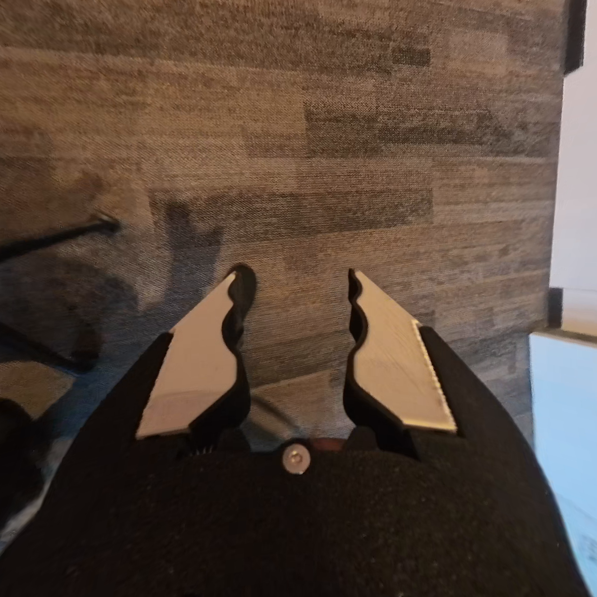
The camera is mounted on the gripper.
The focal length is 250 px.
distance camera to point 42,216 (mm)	656
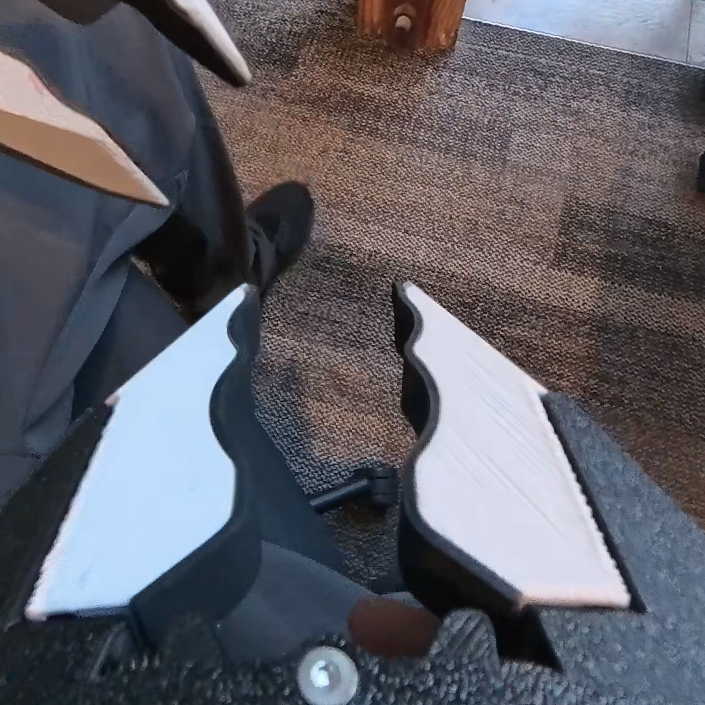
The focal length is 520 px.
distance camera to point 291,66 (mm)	937
